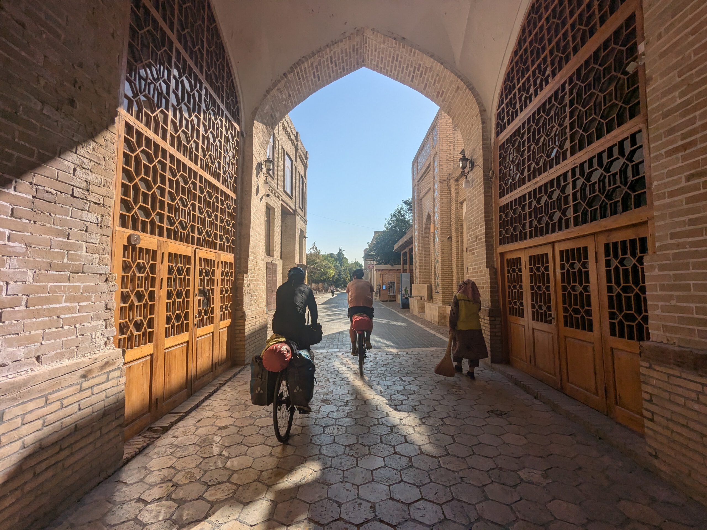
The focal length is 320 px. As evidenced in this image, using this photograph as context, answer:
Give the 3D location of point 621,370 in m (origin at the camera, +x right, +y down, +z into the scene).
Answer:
(2.65, 1.05, 3.17)

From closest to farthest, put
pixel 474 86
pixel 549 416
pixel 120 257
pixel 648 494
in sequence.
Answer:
pixel 648 494, pixel 120 257, pixel 549 416, pixel 474 86

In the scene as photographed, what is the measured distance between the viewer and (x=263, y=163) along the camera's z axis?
6.77 m

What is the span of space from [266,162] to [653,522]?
7158mm

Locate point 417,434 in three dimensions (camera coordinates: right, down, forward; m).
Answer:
(0.64, 1.70, 3.21)

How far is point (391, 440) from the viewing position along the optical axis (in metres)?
3.08

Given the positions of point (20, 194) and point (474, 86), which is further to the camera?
point (474, 86)

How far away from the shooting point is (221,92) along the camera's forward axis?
5.25 m

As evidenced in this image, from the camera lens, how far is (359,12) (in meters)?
6.11

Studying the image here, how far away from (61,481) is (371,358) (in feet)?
16.2

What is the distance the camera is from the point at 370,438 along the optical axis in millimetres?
3125

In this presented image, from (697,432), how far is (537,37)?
5.04 meters

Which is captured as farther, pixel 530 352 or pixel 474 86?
pixel 474 86

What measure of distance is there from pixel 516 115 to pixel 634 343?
3.86m

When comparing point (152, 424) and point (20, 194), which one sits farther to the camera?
point (152, 424)

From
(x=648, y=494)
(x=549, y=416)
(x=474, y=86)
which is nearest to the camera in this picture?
(x=648, y=494)

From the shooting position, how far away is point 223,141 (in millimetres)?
5293

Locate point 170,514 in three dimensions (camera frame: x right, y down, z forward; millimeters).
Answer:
(-1193, 1630, 2096)

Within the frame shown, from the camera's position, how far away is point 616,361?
3.23m

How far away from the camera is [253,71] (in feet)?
19.9

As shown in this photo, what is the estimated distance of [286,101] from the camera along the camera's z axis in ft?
23.2

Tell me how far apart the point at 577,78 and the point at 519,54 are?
5.77 ft

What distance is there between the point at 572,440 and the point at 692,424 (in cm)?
106
